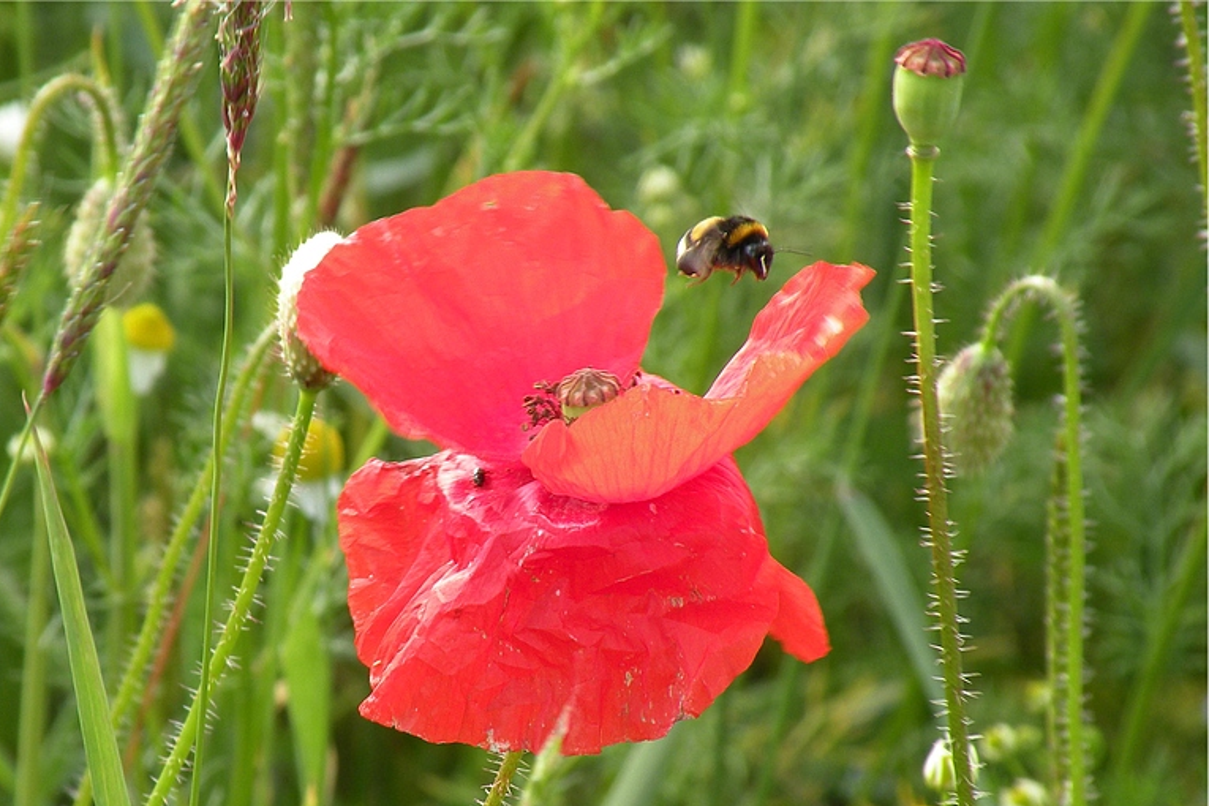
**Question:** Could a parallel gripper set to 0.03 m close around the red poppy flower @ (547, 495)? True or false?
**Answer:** False

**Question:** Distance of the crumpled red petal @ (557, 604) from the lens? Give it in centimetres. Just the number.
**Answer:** 29.1

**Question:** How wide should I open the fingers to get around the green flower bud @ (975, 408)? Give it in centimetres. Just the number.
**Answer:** 1.2

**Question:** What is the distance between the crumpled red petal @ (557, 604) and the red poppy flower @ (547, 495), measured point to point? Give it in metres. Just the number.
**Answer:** 0.020

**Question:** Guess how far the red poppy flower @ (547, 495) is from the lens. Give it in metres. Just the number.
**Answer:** 0.305

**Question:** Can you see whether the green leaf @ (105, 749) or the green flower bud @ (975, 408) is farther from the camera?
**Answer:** green flower bud

